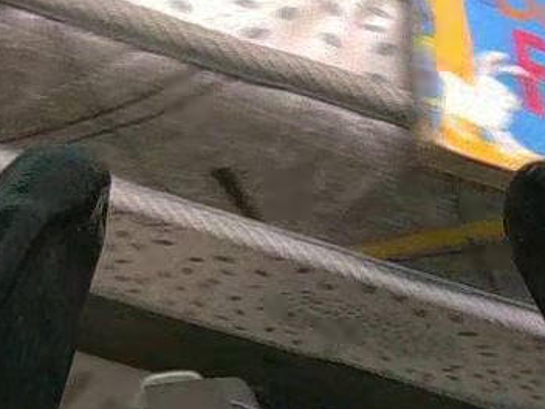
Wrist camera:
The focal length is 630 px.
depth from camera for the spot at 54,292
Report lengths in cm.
The estimated depth of the spot at 54,292 from the camera is 7.7 centimeters.
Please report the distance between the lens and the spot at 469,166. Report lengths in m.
The spot at 469,166 lies at roughly 0.202 meters from the camera.
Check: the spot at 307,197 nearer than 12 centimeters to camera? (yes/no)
no
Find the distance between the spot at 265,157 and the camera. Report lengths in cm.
The spot at 265,157 is at a depth of 22.0 centimeters.
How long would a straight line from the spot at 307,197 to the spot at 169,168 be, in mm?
distance from the spot at 307,197 to the spot at 169,168 is roughly 51 millimeters
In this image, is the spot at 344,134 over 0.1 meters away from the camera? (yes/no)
yes
